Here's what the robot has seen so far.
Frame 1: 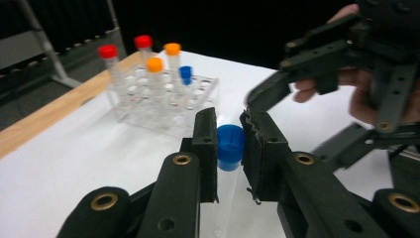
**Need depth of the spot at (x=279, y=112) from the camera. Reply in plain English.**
It's roughly 37.9 cm from the lens.

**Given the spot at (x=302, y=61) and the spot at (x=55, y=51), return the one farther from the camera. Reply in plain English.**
I think the spot at (x=55, y=51).

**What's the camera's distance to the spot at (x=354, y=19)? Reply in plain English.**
Estimated at 16.9 cm.

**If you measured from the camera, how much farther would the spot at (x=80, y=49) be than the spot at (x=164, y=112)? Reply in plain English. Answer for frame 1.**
About 176.6 cm.

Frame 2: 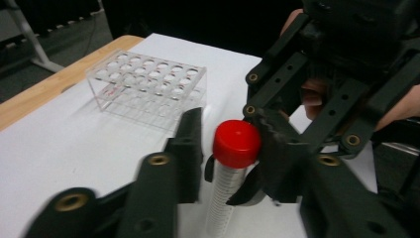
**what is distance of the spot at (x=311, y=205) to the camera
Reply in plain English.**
The spot at (x=311, y=205) sits about 6.7 cm away.

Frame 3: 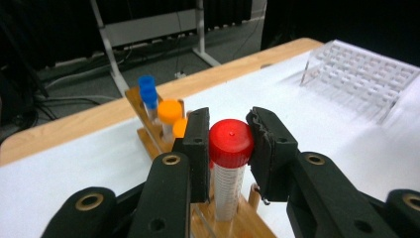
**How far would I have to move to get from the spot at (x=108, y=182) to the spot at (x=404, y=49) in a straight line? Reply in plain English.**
About 117.6 cm, straight-line.

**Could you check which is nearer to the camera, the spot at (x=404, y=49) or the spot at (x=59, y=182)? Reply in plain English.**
I'd say the spot at (x=59, y=182).

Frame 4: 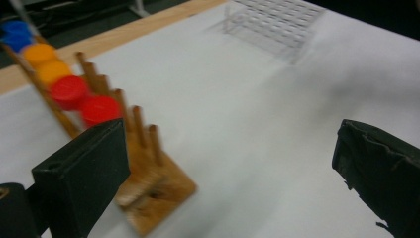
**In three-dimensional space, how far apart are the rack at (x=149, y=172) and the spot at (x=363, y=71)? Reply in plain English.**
roughly 39.2 cm

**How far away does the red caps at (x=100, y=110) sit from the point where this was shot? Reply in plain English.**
That's 13.0 cm.

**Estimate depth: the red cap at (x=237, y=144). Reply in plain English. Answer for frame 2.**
9.1 cm from the camera.

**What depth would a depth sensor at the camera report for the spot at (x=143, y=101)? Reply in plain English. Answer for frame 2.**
I'd estimate 33.7 cm.

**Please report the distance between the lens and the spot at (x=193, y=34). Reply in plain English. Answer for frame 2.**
Close to 117.7 cm.

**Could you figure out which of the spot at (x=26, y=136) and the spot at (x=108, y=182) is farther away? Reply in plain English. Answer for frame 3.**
The farther one is the spot at (x=26, y=136).

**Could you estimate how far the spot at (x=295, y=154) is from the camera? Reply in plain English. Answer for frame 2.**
7.1 cm or so.

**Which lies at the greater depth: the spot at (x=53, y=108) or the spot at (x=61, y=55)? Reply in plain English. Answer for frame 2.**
The spot at (x=61, y=55).

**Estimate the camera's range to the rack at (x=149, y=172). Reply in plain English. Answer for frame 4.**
I'd say 22.1 cm.

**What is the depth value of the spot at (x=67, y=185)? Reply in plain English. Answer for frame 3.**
27.2 cm from the camera.

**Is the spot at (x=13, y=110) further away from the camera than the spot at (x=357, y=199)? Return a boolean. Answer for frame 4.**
true

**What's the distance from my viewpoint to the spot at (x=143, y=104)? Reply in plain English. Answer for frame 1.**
I'd say 32.2 cm.

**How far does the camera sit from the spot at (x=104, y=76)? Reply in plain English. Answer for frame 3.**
170.7 cm.

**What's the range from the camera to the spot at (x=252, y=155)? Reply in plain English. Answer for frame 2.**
Its depth is about 9.3 cm.

